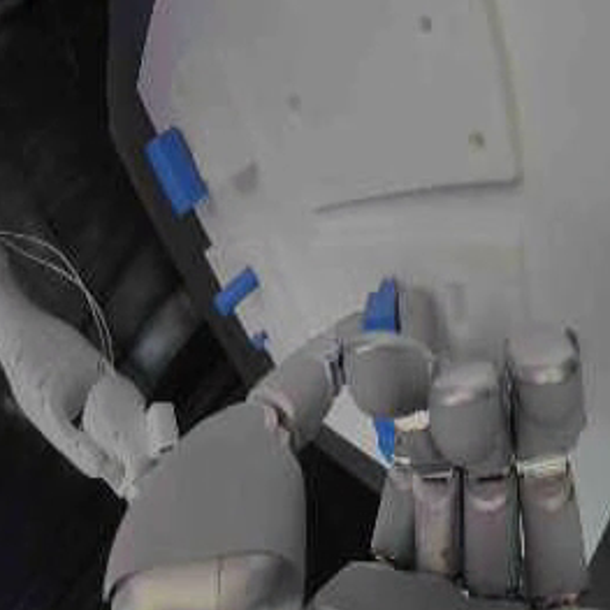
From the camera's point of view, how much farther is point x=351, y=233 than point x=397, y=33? Looks like 7.7 centimeters.
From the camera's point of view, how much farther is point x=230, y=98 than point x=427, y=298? Looks like 4.9 centimeters.
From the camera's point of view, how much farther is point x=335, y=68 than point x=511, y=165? Looks like 3.5 centimeters.
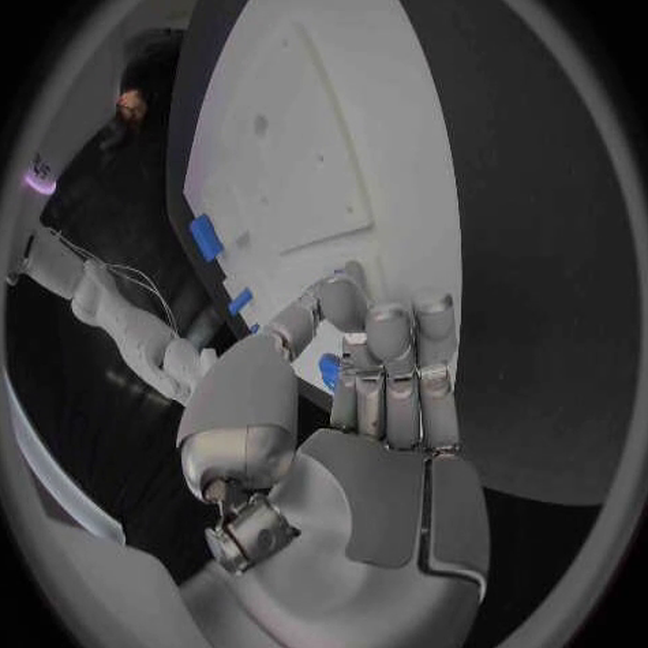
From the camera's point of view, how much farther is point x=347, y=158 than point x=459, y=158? Looks like 2.6 centimeters.
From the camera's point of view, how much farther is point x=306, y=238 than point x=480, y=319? Looks like 4.6 centimeters.
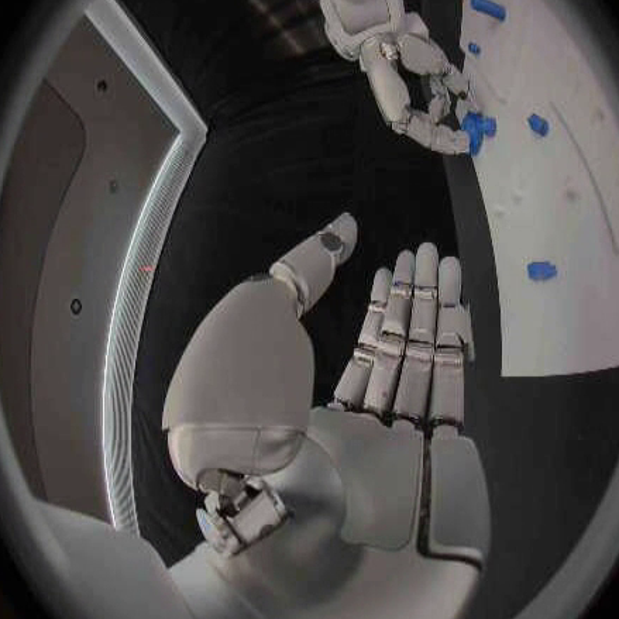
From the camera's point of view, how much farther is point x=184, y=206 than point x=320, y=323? Looks like 62.2 centimeters.
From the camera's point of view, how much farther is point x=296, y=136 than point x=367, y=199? Looks like 25.7 centimeters.
